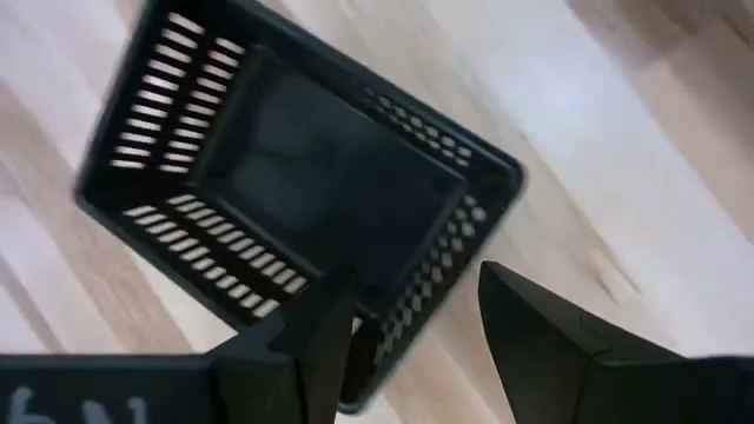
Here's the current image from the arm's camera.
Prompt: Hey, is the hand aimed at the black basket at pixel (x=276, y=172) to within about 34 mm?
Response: No

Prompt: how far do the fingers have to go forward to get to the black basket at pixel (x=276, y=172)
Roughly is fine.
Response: Around 10 cm forward.

